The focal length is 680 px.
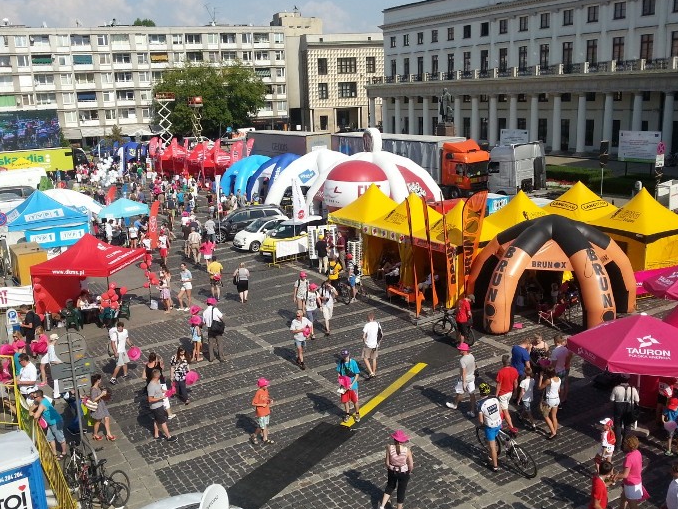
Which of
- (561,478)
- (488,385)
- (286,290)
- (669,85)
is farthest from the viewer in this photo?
(669,85)

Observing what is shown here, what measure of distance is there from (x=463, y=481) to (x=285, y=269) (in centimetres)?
1532

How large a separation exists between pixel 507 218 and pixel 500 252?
3593mm

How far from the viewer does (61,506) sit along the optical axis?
33.2ft

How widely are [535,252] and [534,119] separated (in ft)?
147

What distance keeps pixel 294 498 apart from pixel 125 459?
3.54 meters

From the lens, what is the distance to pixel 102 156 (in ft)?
209

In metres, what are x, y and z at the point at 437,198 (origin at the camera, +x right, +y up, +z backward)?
(4.38, 2.50, -30.54)

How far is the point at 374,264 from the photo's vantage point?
24.7 metres

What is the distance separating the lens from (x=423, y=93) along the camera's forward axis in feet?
234

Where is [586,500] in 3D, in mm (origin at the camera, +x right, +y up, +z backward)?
(3864, -3845, -10847)

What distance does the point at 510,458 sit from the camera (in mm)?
11753

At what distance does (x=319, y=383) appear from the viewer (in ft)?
50.8

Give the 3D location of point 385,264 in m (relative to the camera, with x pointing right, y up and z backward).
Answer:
(1.62, -0.35, -23.88)

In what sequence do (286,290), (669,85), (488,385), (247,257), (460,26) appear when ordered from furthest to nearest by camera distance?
(460,26), (669,85), (247,257), (286,290), (488,385)

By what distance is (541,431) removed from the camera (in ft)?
42.8

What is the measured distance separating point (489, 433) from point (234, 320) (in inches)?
406

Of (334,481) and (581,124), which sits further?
(581,124)

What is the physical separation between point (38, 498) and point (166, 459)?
3.95 meters

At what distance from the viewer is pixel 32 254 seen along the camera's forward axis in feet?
75.3

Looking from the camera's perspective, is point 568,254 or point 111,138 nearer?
point 568,254

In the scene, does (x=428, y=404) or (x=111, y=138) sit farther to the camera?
(x=111, y=138)

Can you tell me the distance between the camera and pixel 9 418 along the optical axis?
14.2 metres
